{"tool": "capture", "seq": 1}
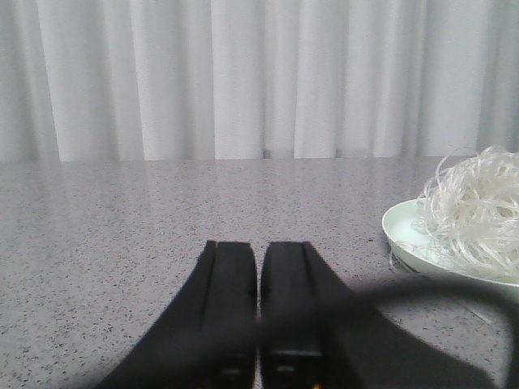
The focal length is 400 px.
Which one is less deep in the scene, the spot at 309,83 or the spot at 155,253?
Going with the spot at 155,253.
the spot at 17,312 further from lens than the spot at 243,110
nope
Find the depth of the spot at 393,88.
691 mm, roughly.
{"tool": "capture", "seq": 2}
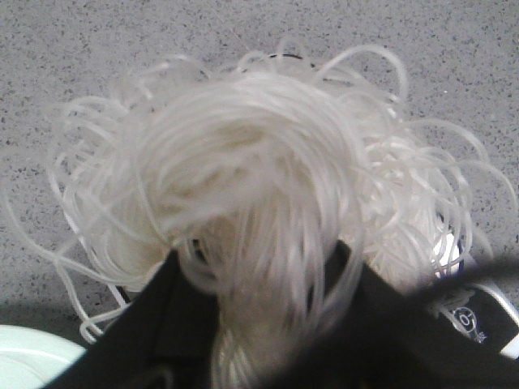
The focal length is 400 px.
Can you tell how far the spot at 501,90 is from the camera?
258 mm, roughly.
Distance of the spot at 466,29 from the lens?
Approximately 270 mm.
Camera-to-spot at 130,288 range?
The camera is 143 mm from the spot at 130,288.
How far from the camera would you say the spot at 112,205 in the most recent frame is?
125 mm, roughly.
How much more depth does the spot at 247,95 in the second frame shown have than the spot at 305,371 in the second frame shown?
The gap is 31 mm.
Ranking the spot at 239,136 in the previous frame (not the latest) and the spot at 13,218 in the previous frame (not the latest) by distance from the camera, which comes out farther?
The spot at 239,136 in the previous frame (not the latest) lies farther out.
